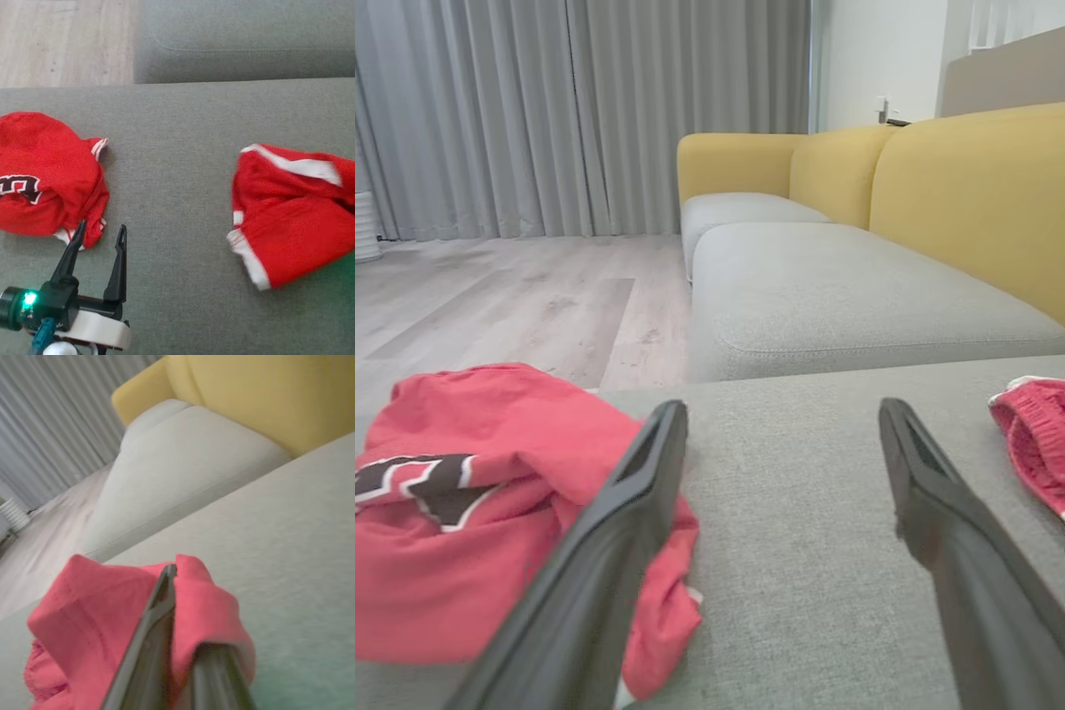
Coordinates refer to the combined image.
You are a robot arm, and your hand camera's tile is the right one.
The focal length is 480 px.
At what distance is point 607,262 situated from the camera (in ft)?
9.08

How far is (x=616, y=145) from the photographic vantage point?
136.26 inches

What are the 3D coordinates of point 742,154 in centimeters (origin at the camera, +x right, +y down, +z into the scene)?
(18.4, -110.9, 270.1)

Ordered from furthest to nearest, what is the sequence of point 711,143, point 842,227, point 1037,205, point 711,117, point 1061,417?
1. point 711,117
2. point 711,143
3. point 842,227
4. point 1037,205
5. point 1061,417

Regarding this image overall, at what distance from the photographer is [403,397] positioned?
301 mm

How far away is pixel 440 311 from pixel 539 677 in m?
2.18

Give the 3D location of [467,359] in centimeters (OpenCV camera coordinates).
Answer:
(-70.2, 1.5, 151.5)

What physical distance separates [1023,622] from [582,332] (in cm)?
173.2

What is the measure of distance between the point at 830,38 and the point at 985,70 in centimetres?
178.0

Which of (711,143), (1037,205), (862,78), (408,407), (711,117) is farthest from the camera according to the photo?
(711,117)

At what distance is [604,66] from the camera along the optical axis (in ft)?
10.78

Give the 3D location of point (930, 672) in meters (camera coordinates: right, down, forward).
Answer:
(0.085, 0.124, 0.170)

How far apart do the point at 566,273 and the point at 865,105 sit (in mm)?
1715

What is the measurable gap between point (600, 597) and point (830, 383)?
0.38 meters

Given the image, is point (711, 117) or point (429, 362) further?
point (711, 117)

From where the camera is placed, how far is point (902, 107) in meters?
1.95

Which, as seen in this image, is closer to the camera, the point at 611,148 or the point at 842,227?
the point at 842,227

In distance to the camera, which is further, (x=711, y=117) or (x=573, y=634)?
(x=711, y=117)

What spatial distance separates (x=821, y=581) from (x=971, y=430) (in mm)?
174

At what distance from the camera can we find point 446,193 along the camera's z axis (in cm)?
352.0

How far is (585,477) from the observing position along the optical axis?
195 mm

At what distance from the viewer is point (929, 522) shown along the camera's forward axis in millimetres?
74

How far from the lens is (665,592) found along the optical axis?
0.597ft
